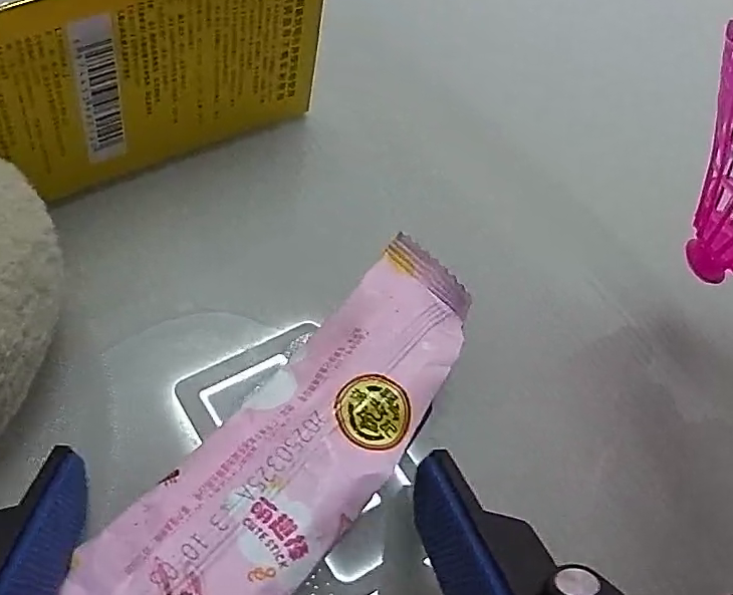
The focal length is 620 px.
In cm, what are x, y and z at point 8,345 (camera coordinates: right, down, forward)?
(-6.6, 0.9, 10.1)

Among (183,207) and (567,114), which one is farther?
(567,114)

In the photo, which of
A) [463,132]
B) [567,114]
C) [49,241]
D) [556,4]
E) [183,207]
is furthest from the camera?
[556,4]

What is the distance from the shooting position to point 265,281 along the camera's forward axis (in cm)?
15.3

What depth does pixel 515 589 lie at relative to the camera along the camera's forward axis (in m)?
0.078

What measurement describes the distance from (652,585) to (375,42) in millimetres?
210

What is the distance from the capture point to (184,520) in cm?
10.9

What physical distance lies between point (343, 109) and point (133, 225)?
84mm

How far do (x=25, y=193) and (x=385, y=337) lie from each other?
0.284 feet

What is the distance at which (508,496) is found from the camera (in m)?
0.131

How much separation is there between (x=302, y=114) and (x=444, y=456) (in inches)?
4.98

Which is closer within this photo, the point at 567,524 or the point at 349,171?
the point at 567,524

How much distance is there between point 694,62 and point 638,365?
0.765 feet

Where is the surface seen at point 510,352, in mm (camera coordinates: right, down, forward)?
(37, 14, 155)

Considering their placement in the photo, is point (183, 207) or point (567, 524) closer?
point (567, 524)

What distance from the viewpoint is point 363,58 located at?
22.4 cm

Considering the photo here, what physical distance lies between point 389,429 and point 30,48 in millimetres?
118

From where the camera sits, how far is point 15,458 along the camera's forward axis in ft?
0.372

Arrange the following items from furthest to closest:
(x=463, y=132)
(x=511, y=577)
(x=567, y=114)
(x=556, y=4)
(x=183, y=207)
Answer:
(x=556, y=4)
(x=567, y=114)
(x=463, y=132)
(x=183, y=207)
(x=511, y=577)

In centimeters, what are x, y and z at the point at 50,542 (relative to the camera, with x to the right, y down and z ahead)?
(-5.1, 4.2, 8.7)

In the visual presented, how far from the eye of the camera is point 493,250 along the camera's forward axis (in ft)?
0.573

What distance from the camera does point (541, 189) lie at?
0.196m

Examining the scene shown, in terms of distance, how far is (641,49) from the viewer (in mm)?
287
